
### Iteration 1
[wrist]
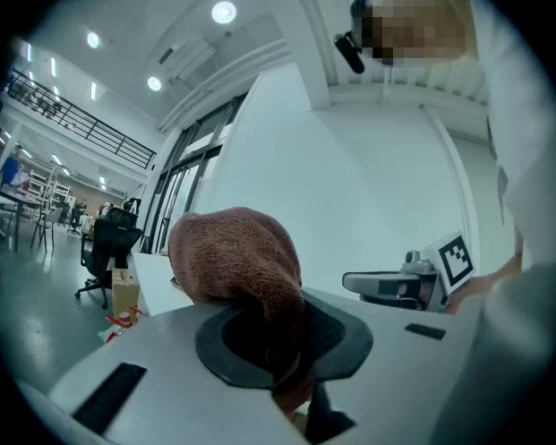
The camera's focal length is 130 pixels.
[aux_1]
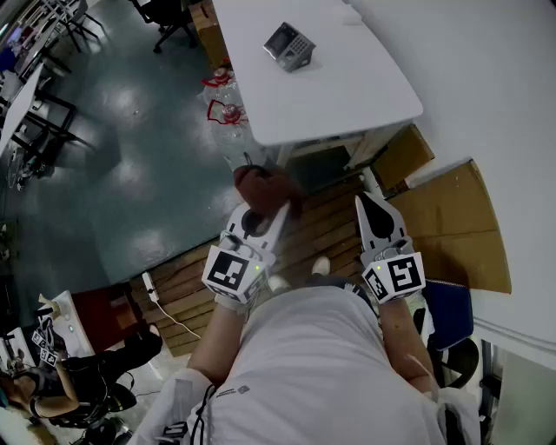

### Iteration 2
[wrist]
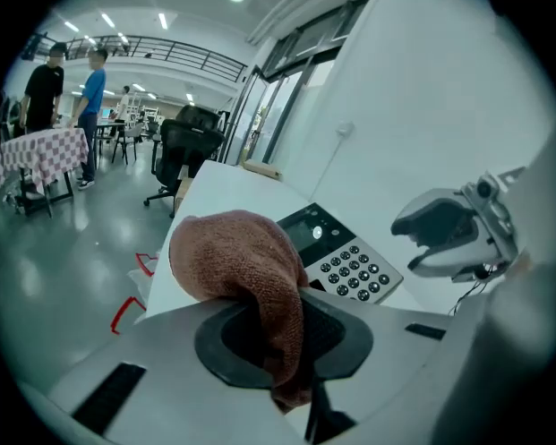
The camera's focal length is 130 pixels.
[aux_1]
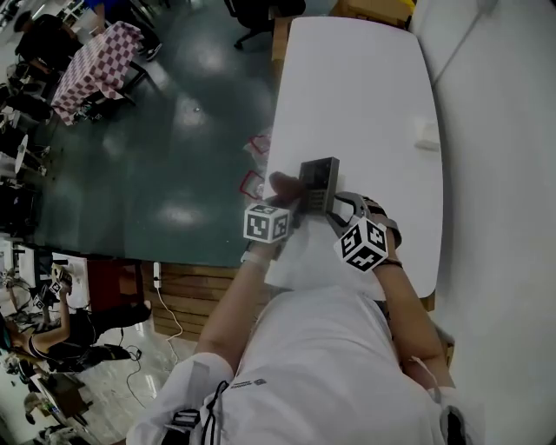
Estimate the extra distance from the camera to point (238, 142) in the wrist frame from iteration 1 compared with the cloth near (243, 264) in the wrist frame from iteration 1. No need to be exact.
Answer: 1281 millimetres
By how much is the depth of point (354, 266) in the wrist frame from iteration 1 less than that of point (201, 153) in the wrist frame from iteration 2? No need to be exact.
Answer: 346 millimetres
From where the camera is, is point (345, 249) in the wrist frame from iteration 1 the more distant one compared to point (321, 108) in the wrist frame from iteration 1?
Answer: no
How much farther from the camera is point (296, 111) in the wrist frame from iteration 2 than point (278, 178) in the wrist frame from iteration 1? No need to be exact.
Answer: 325 millimetres
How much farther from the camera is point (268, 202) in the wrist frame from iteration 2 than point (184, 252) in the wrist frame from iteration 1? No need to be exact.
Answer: 416 millimetres
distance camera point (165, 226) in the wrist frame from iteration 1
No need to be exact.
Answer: 2086 millimetres
